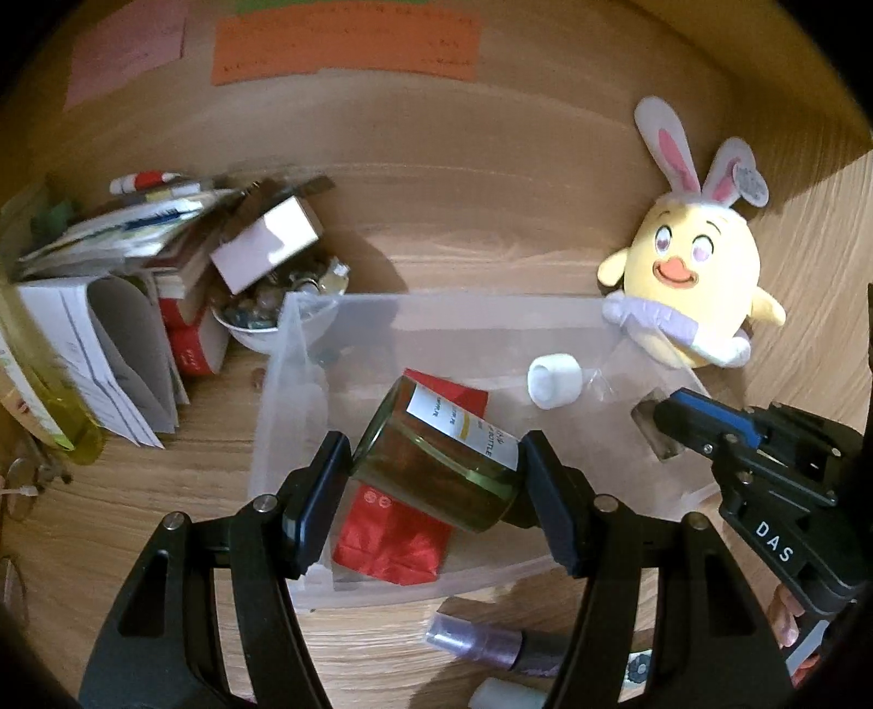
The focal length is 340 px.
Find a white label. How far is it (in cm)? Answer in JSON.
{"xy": [429, 407], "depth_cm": 10.9}
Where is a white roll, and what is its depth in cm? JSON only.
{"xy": [552, 375], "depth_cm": 22.2}
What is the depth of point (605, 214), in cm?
30.9
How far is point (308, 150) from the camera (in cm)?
21.6
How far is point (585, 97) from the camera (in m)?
0.218
